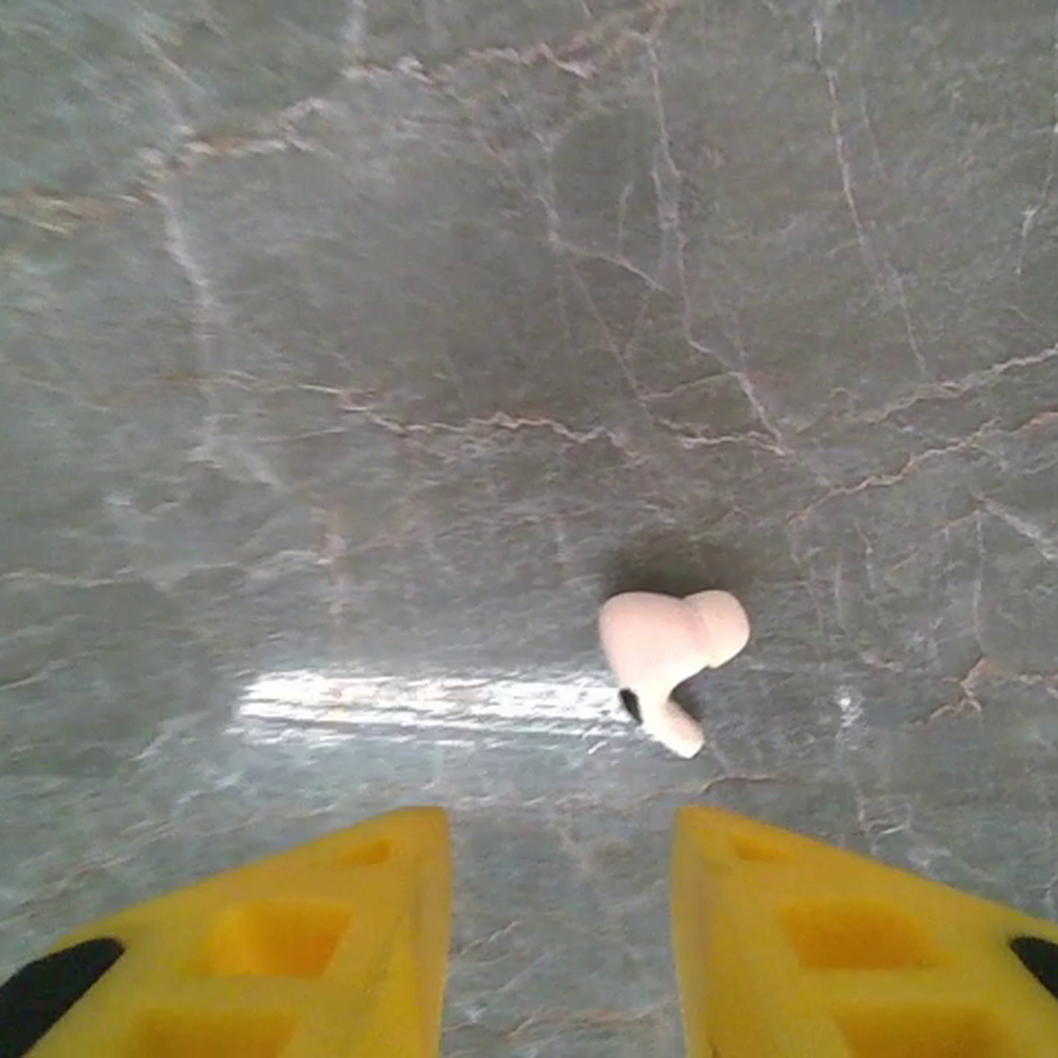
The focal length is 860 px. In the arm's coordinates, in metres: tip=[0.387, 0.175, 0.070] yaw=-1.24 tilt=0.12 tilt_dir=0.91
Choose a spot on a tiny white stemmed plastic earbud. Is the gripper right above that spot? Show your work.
Tiny white stemmed plastic earbud: at (660, 638)
Where the gripper would land: (581, 624)
Gap right in the picture ≈ 0.012 m
Gap up in the picture ≈ 0.005 m
Picture right, in the arm's axes = (cos(yaw), sin(yaw)) = (cos(-1.24), sin(-1.24)) = (0.325, -0.946)
Picture up, in the arm's axes = (-sin(yaw), cos(yaw)) = (0.946, 0.325)
Move = gap right * picture right + gap up * picture up = 0.012 * (0.325, -0.946) + 0.005 * (0.946, 0.325) = (0.009, -0.010) m
New position = tip + move = (0.387, 0.175) + (0.009, -0.010) = (0.396, 0.165) m
Distance to move = sqrt(0.009^2 + (-0.010)^2) = 0.013 m
Lined up (within 0.02 m)? 0.013 < 0.02, so yes
